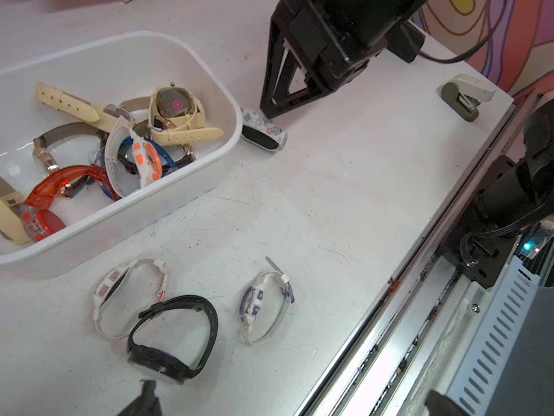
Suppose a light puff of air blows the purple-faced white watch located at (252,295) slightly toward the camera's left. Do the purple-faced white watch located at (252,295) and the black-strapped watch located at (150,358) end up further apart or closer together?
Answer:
closer together
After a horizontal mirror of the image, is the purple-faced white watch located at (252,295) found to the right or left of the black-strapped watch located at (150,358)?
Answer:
left
